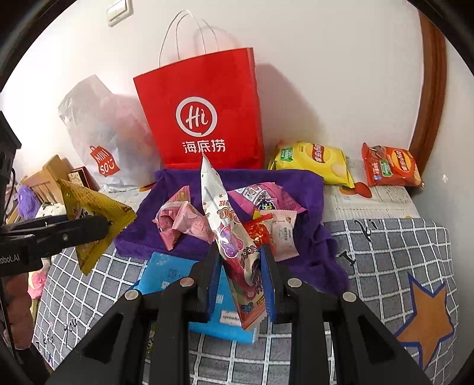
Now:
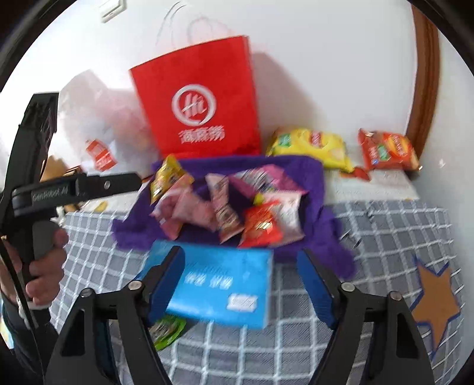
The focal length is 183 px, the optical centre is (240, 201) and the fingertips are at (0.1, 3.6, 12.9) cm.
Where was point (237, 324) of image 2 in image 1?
[228, 336]
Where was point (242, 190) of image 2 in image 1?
[241, 205]
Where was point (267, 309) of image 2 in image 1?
[258, 324]
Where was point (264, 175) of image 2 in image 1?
[264, 191]
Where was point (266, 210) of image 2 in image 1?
[263, 226]
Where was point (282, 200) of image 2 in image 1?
[280, 217]
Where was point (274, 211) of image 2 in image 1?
[271, 228]
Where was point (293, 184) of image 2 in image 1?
[291, 202]
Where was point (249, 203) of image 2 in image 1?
[247, 219]
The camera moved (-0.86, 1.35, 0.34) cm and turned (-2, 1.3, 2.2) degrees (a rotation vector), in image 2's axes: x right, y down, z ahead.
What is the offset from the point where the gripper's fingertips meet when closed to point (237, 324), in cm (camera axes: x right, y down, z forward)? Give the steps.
Match in image 1: (228, 336)
Lens distortion: too large to triangulate
Depth ≈ 14.8 cm
Right of the camera ≈ -0.3 cm
Down from the camera ≈ 11.8 cm
From the fingertips = (right, down, depth) - fingertips = (-0.3, 11.8, 14.8) - (0.1, 3.6, 12.9) = (-0.4, 8.2, 1.9) cm
Between the fingers? no
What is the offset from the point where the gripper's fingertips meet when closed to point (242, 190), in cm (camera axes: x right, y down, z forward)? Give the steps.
Match in image 1: (241, 205)
Lens distortion: small
Without the rotation = (241, 205) rotated by (2, -1.3, -2.2) degrees = (237, 199)
Shift in y = 199 - 190 = 9 px, too small to triangulate
Depth ≈ 28.6 cm
Right of the camera = (x - centre x) · depth / focal length = (242 - 240) · 28.6 / 183 = 0.3 cm
Down from the camera = (y - centre y) · depth / focal length = (190 - 201) · 28.6 / 183 = -1.7 cm
From the fingertips = (right, down, depth) - fingertips = (0.3, -1.7, 28.6) - (0.1, 3.6, 12.9) = (0.2, -5.3, 15.7) cm
Between the fingers? no
